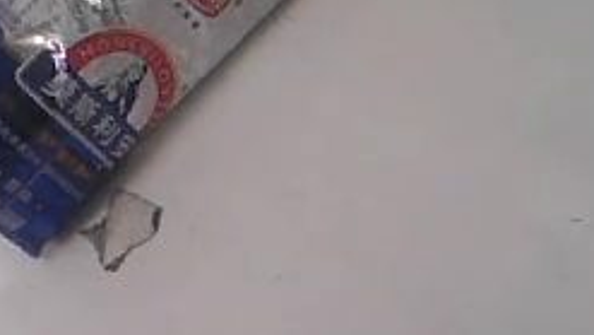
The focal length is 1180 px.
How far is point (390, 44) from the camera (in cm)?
28.4
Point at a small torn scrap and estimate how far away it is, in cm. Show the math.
Position in the image: (131, 222)
Opposite edges: (97, 250), (146, 201)
Apparent span = √((146 - 97)² + (250 - 201)²) = 69 px
Real span ≈ 1.8 cm
Depth = focal length · real span / apparent span = 1180 · 1.8 / 69 = 30.8 cm
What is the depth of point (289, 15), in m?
0.308
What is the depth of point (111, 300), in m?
0.296
